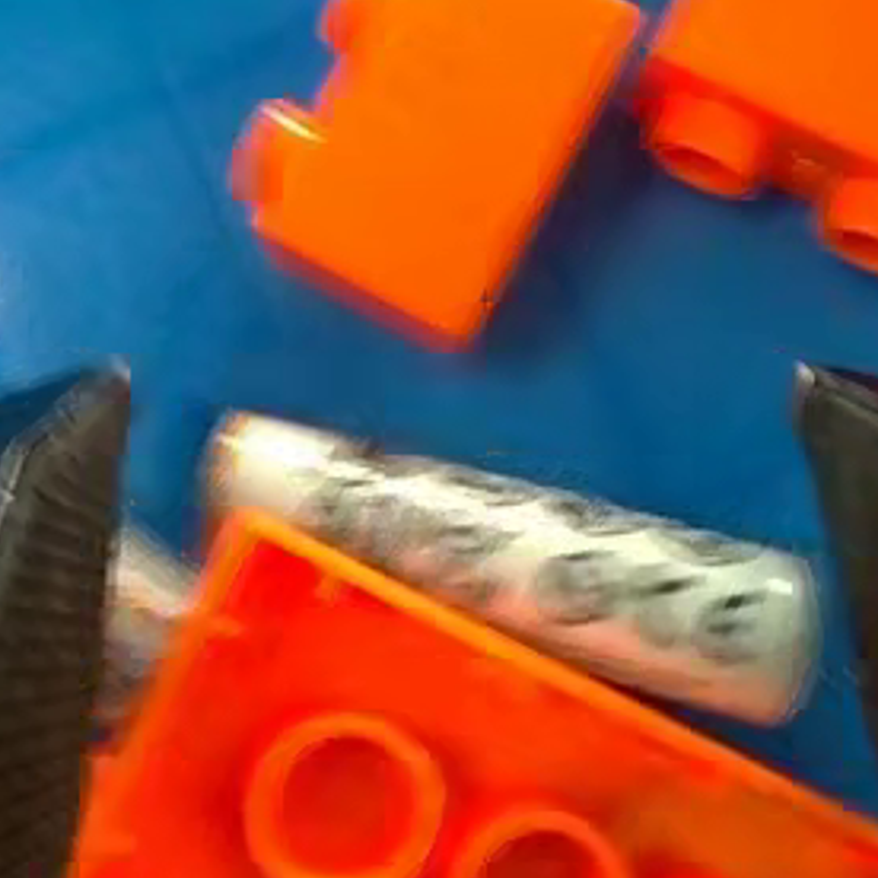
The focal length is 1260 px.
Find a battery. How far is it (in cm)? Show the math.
Location: (682, 612)
Edge pixels: (205, 481), (815, 649)
Size in pixels = sqrt((815 - 205)^2 + (649 - 481)^2) = 633 px
Actual size ≈ 5.5 cm
Depth = focal length * actual size / size in pixels = 1260 * 5.5 / 633 = 10.9 cm
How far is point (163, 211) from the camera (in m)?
0.131
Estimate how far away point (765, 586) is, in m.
0.107
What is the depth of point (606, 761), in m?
0.102
